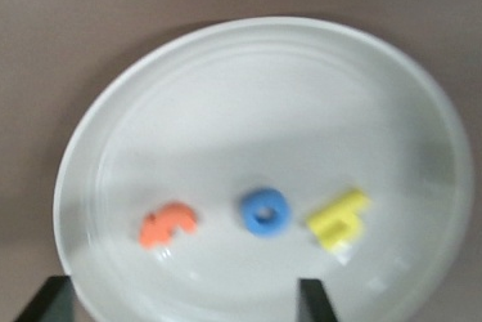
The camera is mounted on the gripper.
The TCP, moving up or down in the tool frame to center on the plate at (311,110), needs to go 0.054 meters up.
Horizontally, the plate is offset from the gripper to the right.
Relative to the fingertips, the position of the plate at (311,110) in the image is higher.
